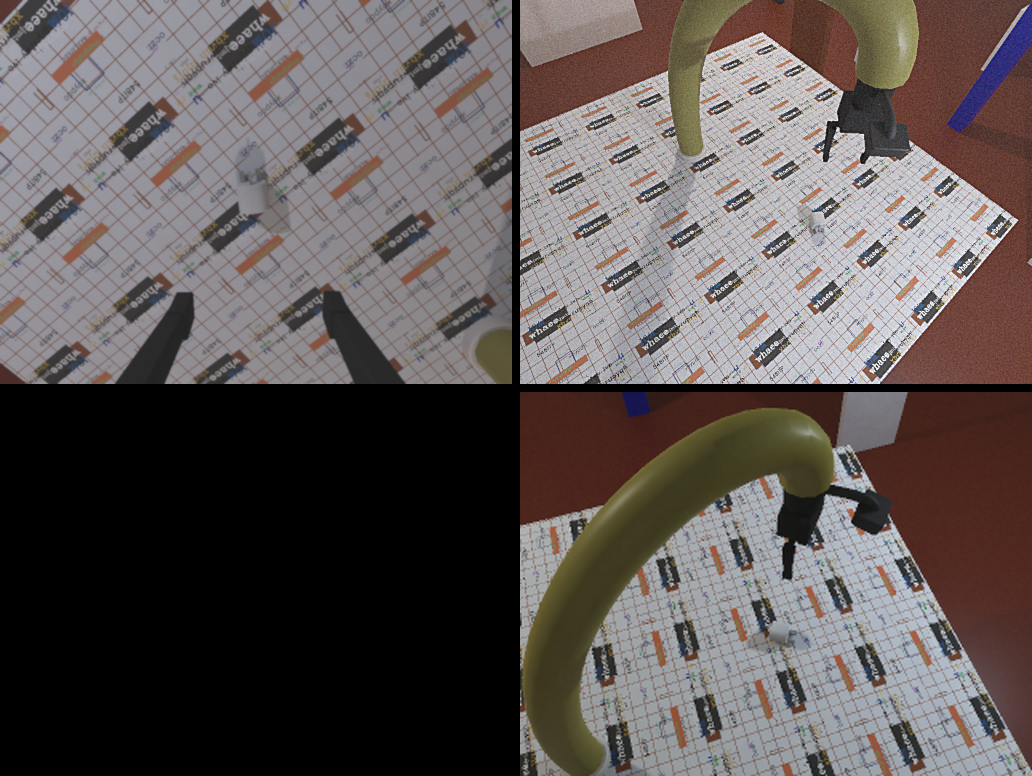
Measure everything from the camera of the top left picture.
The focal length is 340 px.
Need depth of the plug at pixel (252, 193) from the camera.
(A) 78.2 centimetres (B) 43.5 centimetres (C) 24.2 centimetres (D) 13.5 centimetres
(B)

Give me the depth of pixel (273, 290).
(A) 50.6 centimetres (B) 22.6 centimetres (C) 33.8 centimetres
(A)

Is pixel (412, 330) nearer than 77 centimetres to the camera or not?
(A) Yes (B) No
(A)

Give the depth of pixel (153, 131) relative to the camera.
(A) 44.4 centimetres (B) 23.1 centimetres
(A)

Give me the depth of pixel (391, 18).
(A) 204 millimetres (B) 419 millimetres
(B)

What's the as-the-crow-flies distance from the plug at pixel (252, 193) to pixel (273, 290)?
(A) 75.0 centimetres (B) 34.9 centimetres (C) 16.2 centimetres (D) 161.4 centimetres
(C)

